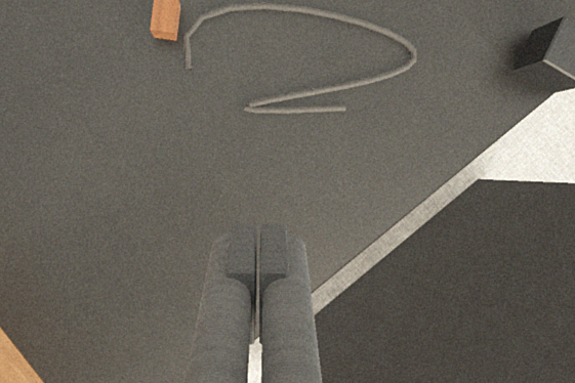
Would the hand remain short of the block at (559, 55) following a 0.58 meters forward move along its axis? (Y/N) N
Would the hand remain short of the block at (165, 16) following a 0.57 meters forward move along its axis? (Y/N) N
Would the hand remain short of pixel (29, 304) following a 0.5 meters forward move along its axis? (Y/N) N
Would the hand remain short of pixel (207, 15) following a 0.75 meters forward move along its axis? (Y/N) N
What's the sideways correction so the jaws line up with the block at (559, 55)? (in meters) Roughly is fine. right 0.24 meters
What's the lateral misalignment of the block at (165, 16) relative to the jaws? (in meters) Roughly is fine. left 0.08 meters
